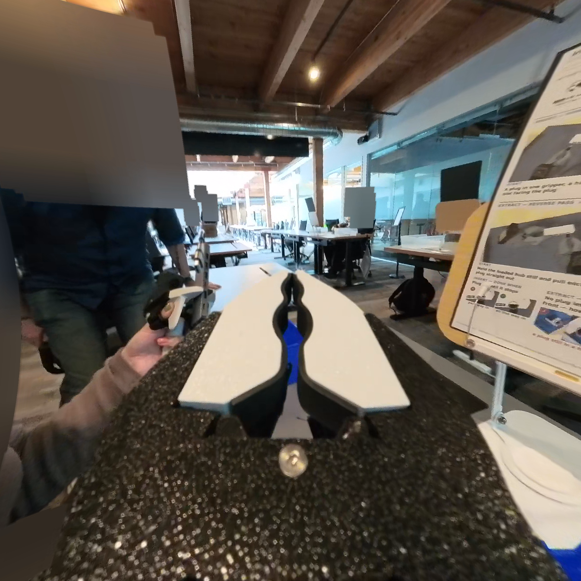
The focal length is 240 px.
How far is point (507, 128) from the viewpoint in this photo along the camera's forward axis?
3252 mm

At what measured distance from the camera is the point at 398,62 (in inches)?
157.45

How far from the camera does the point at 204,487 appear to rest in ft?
0.150

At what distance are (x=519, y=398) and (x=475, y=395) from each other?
54.11 inches

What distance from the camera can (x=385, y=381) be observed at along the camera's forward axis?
7.0cm

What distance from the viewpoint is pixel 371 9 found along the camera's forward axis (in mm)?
2966

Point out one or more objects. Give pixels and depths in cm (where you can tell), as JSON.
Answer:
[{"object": "hub", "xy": [202, 270], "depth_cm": 36.8}, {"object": "person", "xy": [78, 251], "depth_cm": 75.2}, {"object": "blue bin", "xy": [292, 339]}]

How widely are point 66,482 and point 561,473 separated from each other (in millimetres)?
669

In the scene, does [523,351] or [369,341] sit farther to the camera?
[523,351]

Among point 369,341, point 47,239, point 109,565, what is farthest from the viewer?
point 47,239

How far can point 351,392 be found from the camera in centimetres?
6.7

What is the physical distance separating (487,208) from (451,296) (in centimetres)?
14.7

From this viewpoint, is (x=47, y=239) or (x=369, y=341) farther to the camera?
(x=47, y=239)

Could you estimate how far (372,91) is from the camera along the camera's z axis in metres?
4.887

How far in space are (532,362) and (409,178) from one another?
542.5 centimetres

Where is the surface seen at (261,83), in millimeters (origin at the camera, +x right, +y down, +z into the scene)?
(-501, -3598, 4228)

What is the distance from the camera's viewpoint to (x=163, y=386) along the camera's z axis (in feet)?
0.222

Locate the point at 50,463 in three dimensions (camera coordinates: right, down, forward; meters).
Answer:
(-0.314, 0.226, 0.319)
